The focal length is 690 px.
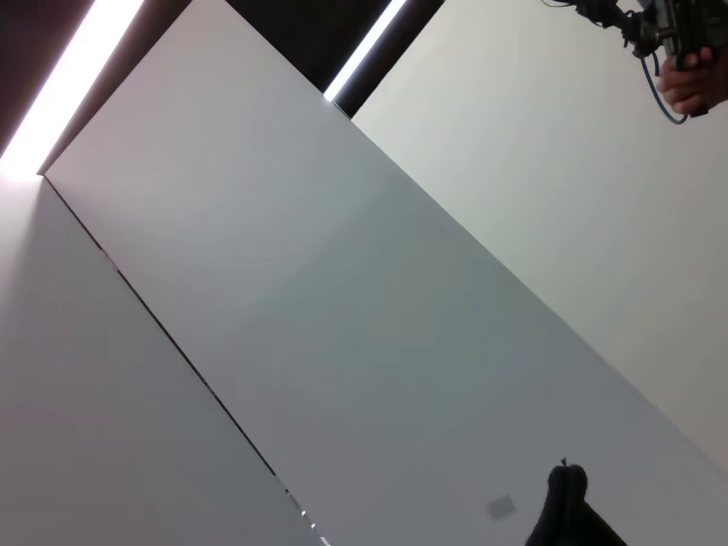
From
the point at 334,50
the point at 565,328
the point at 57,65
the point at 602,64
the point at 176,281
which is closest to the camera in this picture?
the point at 565,328

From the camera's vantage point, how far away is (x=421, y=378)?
74.7 cm

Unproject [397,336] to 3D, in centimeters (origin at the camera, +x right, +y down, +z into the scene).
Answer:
(3.6, 7.0, 76.1)

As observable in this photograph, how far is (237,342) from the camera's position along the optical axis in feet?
2.69

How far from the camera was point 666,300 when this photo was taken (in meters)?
1.61

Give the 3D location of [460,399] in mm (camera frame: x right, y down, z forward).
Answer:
(100, 133, 731)

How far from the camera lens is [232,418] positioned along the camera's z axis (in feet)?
2.64

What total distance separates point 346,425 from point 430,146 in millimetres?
1522

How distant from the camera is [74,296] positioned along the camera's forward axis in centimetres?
78.6

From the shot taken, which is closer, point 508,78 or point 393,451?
point 393,451

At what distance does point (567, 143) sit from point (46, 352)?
57.80 inches

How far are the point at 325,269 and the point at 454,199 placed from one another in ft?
4.24

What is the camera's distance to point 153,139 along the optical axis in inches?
35.16

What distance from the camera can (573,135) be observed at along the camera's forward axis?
1825 millimetres

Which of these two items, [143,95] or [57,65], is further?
[57,65]

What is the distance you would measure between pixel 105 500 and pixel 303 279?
312 mm

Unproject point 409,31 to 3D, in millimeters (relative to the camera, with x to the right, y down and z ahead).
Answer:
(173, -918, 2661)

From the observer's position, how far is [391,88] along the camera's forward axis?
238.3 cm

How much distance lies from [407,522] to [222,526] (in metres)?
0.19

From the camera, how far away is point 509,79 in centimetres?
203.3

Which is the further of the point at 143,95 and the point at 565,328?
the point at 143,95

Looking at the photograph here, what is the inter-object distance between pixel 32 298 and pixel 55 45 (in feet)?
2.95

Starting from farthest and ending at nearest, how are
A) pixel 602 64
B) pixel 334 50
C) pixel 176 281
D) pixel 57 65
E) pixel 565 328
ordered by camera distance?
1. pixel 334 50
2. pixel 602 64
3. pixel 57 65
4. pixel 176 281
5. pixel 565 328
